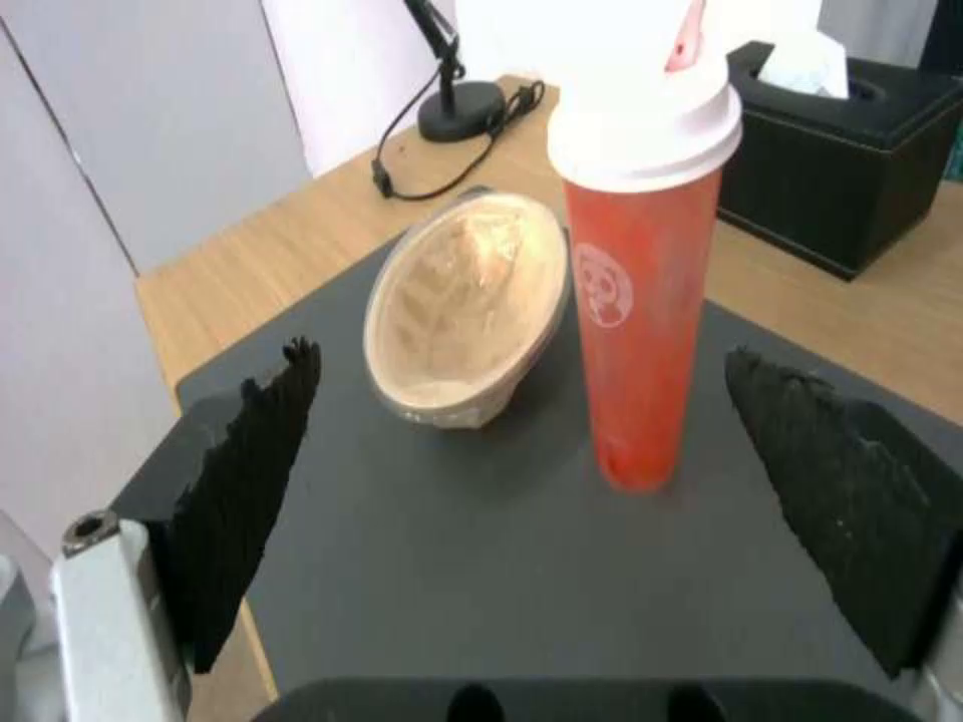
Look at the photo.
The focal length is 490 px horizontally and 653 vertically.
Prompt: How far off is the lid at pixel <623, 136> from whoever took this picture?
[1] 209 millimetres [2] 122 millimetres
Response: 1

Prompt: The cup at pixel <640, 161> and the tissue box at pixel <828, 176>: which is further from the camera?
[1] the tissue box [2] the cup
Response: 1

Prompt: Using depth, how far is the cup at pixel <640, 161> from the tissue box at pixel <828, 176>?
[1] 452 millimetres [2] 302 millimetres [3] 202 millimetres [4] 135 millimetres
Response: 2

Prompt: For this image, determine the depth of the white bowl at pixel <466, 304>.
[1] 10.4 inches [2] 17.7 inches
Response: 2

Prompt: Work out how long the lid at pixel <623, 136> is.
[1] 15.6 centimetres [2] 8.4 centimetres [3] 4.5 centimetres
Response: 2

